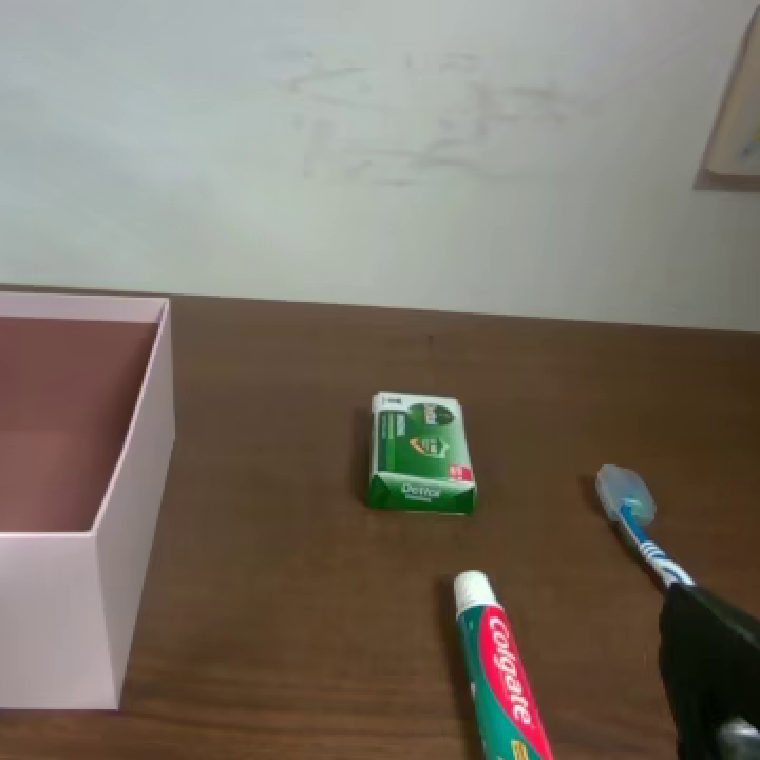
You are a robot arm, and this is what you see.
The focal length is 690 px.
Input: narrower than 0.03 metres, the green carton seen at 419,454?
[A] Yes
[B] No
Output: B
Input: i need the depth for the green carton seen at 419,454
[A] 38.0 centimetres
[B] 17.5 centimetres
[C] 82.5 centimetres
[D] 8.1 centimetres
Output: A
